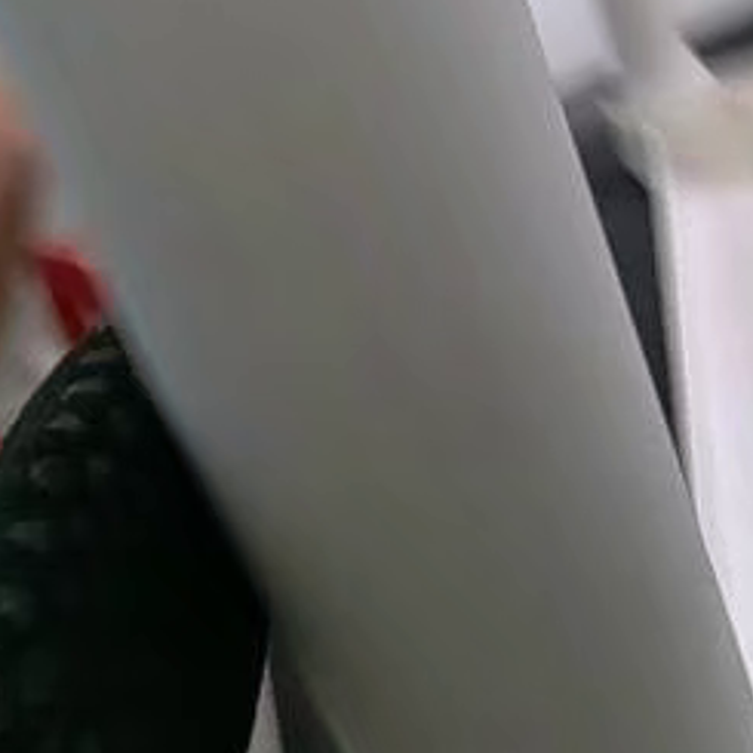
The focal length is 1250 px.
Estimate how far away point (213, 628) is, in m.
0.076
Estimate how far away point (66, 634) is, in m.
0.065
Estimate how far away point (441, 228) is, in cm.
6.8
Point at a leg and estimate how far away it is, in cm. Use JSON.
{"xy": [265, 170], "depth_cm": 6.5}
